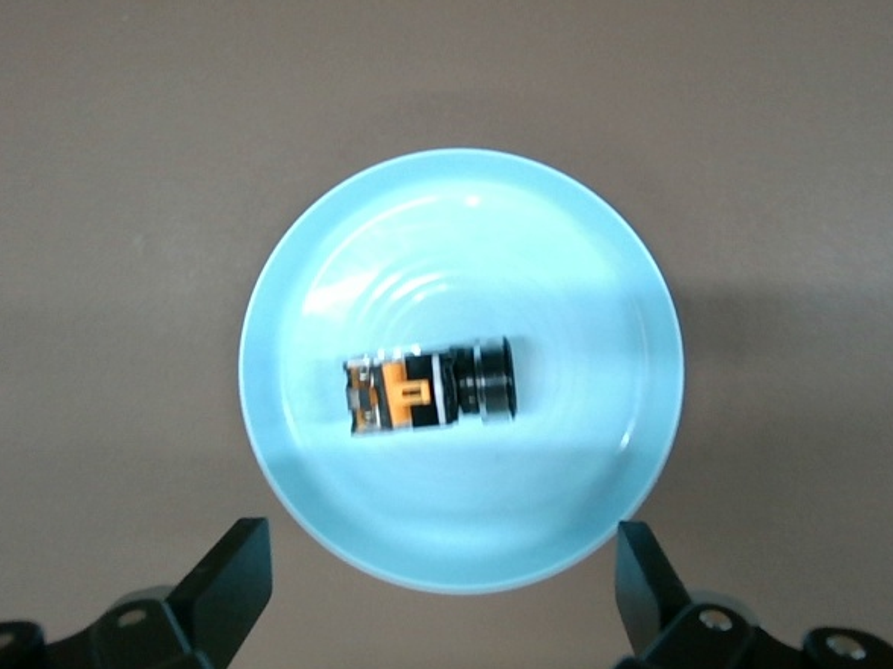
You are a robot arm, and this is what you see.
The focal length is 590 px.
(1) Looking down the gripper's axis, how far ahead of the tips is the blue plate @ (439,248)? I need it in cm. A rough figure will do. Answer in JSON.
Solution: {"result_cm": 10}
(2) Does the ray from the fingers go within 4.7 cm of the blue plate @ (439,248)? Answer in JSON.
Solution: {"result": false}
